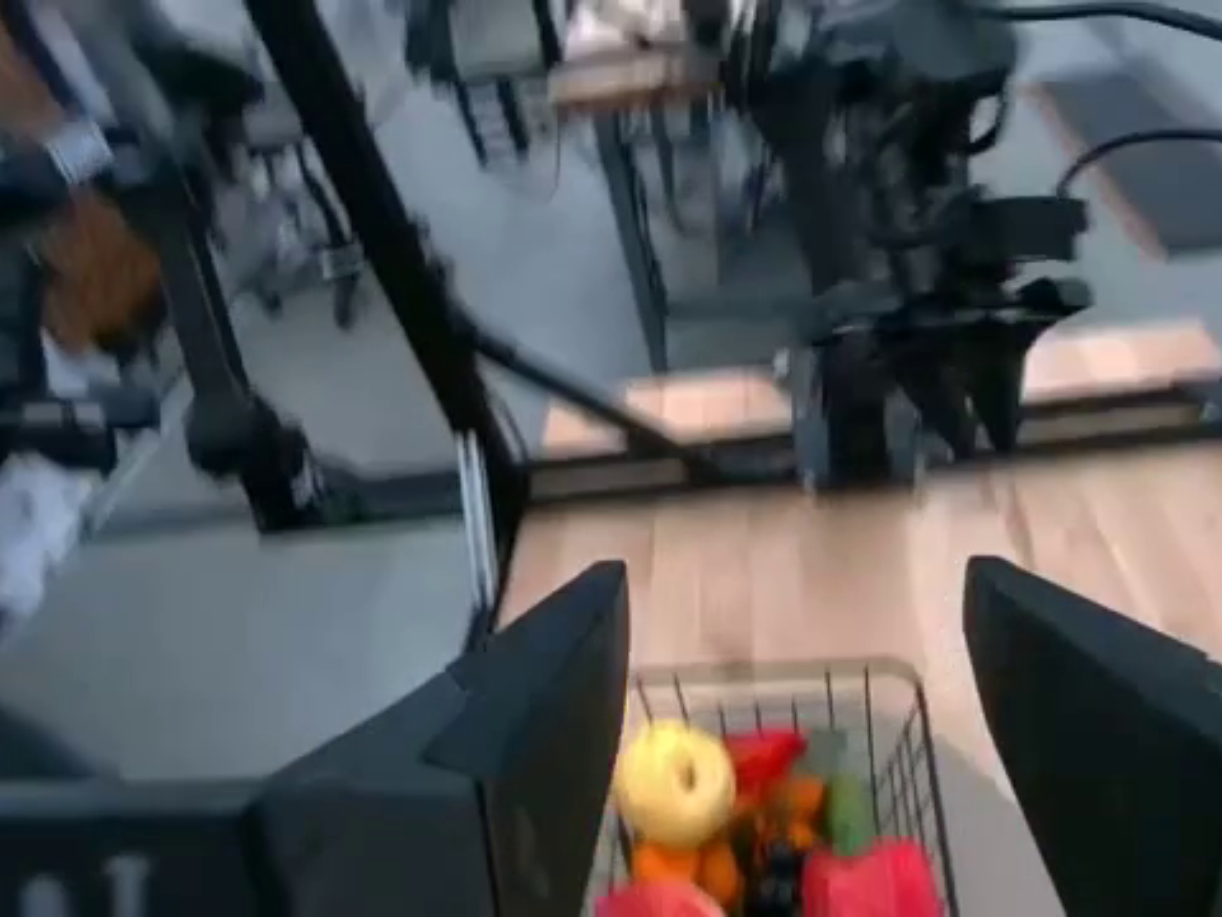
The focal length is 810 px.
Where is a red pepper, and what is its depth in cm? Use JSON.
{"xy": [874, 882], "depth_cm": 42.6}
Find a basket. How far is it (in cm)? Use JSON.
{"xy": [851, 701], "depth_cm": 66.6}
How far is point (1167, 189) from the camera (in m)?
2.81
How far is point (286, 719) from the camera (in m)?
1.86
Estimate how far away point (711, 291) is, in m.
2.68
